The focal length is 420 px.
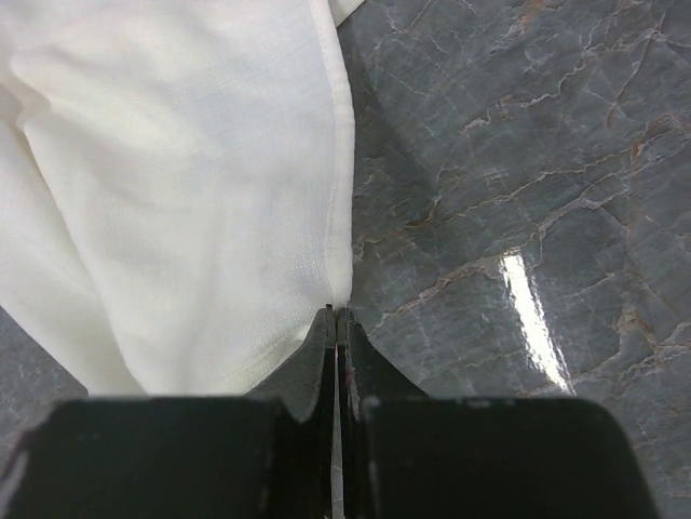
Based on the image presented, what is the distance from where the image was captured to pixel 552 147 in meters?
0.21

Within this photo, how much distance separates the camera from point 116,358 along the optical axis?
0.25 metres

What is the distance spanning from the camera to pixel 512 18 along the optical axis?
0.21 meters

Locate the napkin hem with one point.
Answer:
[337,292]

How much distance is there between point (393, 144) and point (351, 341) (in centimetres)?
14.7

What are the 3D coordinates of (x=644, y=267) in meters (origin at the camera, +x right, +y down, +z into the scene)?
(0.143, 0.003, 0.199)

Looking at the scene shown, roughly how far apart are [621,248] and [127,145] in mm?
268

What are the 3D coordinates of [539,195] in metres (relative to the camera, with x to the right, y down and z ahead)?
(0.098, -0.033, 0.210)

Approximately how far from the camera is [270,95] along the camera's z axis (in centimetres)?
22.7

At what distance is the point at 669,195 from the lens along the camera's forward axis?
0.20m

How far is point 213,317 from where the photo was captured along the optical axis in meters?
0.23

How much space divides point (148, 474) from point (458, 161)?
0.704 ft

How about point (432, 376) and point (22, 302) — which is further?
point (22, 302)

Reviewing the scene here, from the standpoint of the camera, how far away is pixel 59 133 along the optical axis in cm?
24.7

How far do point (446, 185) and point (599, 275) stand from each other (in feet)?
0.28

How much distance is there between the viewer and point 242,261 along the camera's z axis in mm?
230

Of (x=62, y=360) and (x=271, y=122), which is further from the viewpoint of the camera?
(x=62, y=360)
